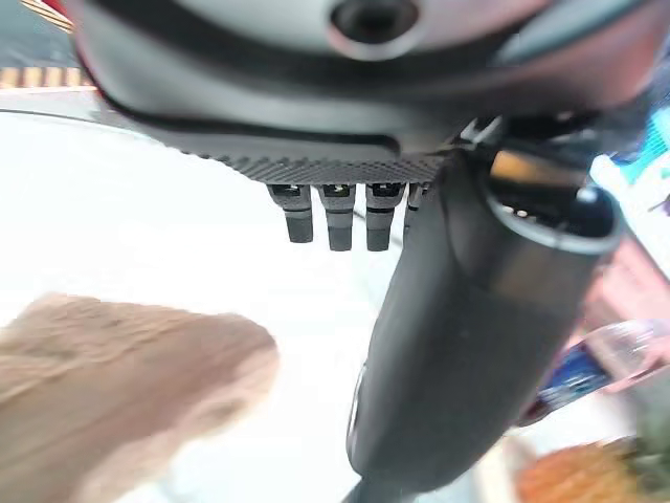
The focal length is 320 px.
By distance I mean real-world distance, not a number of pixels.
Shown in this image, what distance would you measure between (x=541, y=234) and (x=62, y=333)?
0.117 meters

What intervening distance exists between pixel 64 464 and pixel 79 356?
0.083 ft

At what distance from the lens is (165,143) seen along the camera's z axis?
62 mm

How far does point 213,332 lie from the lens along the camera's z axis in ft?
0.313

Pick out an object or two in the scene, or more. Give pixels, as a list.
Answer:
- cloth (115,388)

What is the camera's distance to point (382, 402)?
0.079m

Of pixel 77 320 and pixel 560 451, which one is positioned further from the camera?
pixel 560 451

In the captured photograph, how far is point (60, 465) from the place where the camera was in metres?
0.072

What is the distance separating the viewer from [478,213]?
0.052 m

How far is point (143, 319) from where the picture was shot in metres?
0.090

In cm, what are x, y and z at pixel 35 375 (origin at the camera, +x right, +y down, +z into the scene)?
(-7.8, 2.7, 7.8)

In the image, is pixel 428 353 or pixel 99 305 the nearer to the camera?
pixel 428 353

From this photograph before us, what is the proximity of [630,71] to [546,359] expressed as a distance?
0.154 ft

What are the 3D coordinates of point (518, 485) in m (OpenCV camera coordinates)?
(0.176, 0.227, 0.326)

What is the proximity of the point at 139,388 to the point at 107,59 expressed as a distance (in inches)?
3.04

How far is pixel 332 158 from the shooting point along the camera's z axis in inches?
2.59

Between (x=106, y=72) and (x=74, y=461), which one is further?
(x=74, y=461)

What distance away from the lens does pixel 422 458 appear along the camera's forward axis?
0.081 m
